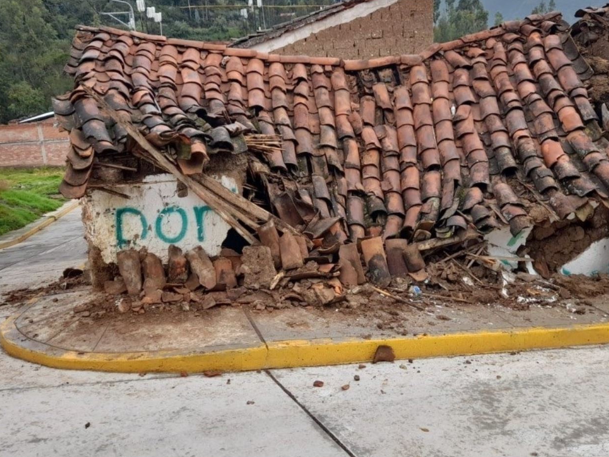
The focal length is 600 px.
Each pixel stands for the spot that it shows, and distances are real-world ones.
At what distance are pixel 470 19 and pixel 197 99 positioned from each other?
62.5 metres

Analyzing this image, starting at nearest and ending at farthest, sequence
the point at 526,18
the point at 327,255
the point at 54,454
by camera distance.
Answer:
the point at 54,454, the point at 327,255, the point at 526,18

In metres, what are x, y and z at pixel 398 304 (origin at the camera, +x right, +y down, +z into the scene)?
(0.92, 0.75, 5.94)

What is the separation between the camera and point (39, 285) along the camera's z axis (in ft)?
29.5

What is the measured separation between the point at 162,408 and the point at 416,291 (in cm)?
283

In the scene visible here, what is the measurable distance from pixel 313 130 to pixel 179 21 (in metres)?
65.5

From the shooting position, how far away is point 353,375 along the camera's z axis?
4.97 metres

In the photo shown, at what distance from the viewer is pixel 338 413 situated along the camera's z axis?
14.3 feet

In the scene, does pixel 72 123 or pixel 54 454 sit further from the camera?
pixel 72 123

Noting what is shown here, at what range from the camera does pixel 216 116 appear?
6.20 m

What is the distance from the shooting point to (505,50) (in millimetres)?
7915

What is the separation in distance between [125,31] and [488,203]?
5090 mm

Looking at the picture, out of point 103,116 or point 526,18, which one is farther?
point 526,18

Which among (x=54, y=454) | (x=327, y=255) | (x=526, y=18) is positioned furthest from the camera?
(x=526, y=18)

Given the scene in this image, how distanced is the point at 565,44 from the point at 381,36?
434 cm

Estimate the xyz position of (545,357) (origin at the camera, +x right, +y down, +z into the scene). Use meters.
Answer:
(2.12, 1.13, 5.33)

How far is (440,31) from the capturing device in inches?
2352

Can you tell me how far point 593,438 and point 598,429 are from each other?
0.16m

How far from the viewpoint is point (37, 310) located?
6.36m

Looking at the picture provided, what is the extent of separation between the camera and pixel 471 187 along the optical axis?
253 inches

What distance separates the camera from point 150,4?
69.5m

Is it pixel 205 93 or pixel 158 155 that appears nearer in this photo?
pixel 158 155

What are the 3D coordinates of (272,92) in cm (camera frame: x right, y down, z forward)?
(-40, -167, 725)
